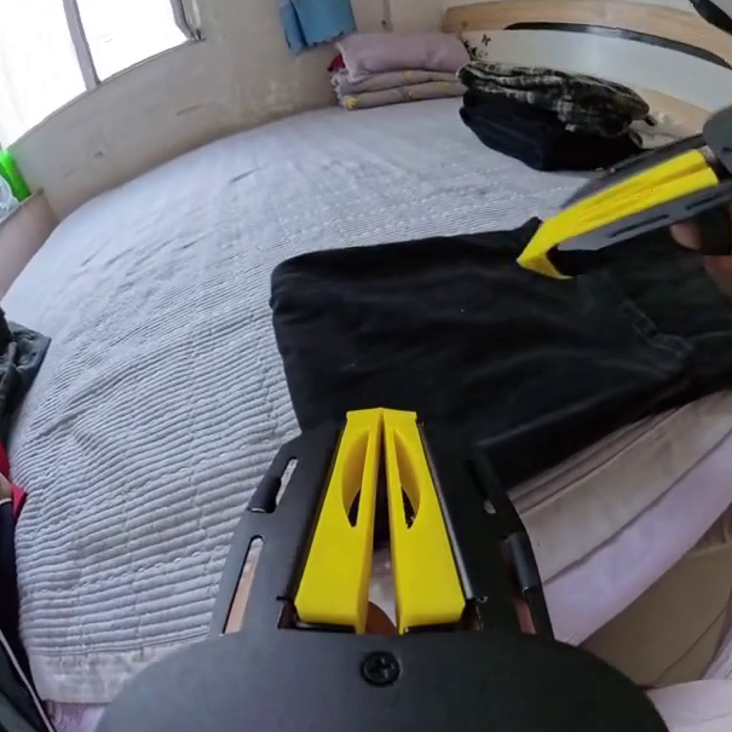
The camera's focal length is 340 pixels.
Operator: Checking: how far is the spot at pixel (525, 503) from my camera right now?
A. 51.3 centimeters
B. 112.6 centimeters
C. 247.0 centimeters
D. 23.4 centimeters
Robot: D.
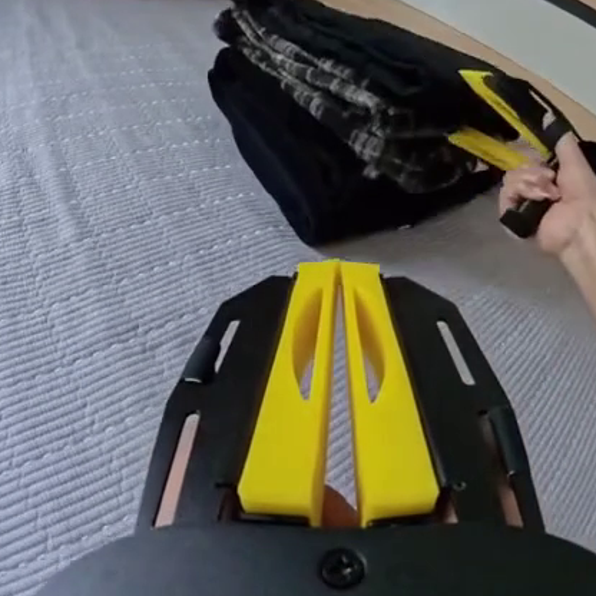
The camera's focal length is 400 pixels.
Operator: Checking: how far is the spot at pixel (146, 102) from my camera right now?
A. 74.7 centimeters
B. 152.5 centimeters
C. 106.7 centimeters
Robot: A.
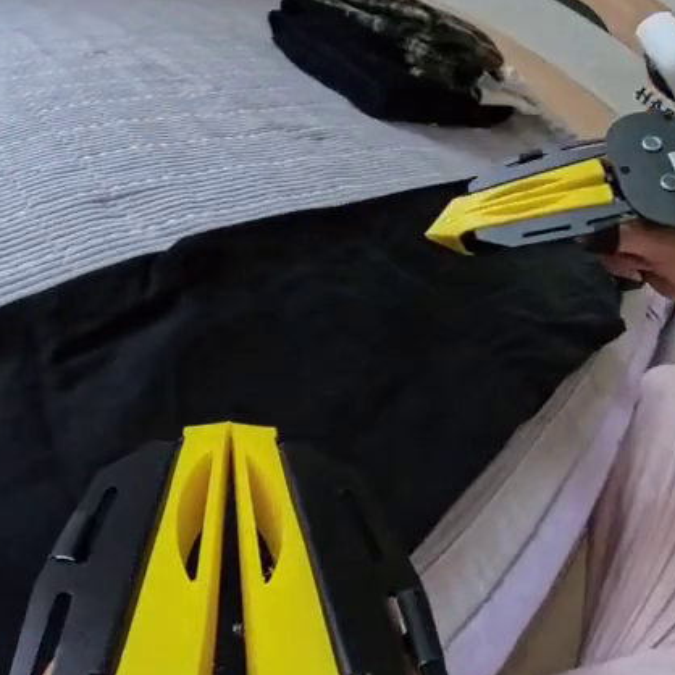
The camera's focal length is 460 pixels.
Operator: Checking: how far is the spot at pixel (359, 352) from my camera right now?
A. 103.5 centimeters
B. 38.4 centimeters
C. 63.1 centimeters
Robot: B.
